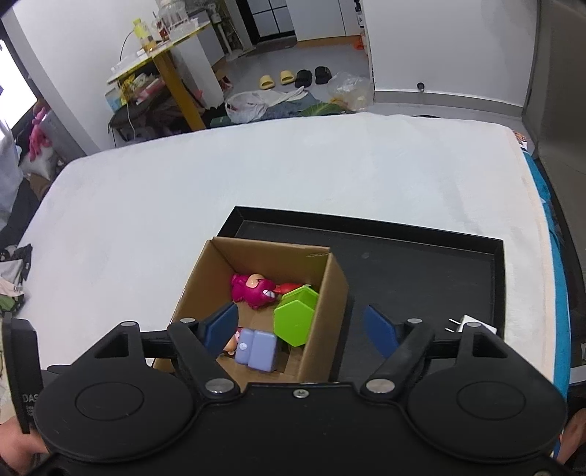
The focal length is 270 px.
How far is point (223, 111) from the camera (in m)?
1.531
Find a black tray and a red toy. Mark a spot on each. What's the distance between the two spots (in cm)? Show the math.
Black tray: at (438, 276), depth ≈ 31.8 cm
Red toy: at (255, 290), depth ≈ 32.4 cm
Offset across the image ≈ 23.1 cm
Depth offset = 32.4 − 31.8 = 0.6 cm
Straight-line distance = √(offset across the image² + depth offset²) = √(23.1² + 0.6²) = 23.1 cm
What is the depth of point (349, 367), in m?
0.288
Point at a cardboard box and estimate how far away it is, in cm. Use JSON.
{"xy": [224, 256], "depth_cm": 33.4}
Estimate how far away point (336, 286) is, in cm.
26.7
